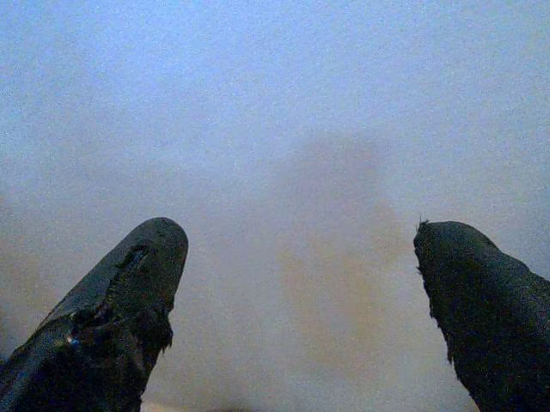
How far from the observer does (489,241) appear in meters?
0.082

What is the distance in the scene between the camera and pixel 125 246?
0.081 m

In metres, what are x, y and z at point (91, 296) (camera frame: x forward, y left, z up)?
(0.065, 0.034, -0.018)

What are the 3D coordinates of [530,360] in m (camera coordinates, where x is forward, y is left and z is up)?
(0.058, -0.043, -0.027)

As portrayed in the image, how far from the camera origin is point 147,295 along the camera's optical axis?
73mm

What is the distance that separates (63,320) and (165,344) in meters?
0.024

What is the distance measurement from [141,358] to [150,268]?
0.018m

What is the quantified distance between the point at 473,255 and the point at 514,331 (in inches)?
0.71

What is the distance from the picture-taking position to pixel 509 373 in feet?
0.208

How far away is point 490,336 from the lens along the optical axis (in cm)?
7.0

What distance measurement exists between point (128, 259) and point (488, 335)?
7.7 centimetres

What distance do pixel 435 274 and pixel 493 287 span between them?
21 mm

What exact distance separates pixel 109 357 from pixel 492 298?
74mm

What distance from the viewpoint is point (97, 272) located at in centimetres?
7.3

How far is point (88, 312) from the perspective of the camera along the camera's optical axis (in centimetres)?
6.1

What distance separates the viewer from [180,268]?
95 mm

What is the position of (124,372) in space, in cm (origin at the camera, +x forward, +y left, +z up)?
(6.5, 2.8, -3.2)

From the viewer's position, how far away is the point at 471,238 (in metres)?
0.083
